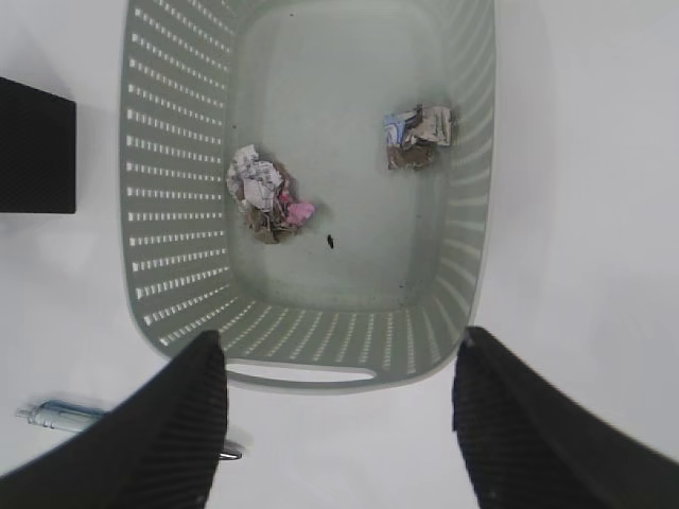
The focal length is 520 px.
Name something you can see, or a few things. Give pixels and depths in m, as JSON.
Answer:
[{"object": "basket", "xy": [171, 212], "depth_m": 0.262}]

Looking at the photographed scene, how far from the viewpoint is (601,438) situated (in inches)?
2.94

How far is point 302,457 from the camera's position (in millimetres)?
312

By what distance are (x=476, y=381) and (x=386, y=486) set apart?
9.17 inches

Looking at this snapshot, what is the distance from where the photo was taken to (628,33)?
27.7 cm

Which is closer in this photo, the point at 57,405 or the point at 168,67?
the point at 168,67

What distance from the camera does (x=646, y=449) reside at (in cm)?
7.3

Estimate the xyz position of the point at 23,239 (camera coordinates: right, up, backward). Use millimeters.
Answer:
(-207, -3, -342)

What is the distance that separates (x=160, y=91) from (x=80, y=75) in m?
0.114

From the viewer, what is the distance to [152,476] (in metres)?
0.076

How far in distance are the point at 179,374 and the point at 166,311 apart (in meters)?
0.159

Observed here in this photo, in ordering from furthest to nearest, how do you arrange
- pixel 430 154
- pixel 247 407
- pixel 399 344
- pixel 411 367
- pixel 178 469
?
pixel 247 407 > pixel 430 154 > pixel 399 344 > pixel 411 367 > pixel 178 469

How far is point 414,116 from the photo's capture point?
280 mm

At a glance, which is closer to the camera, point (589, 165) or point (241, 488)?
point (589, 165)

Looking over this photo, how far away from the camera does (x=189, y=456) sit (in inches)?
3.66

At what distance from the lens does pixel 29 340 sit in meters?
0.342

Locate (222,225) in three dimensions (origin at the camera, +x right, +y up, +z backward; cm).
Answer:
(-7.1, 0.6, -30.7)

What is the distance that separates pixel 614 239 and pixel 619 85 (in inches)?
3.21
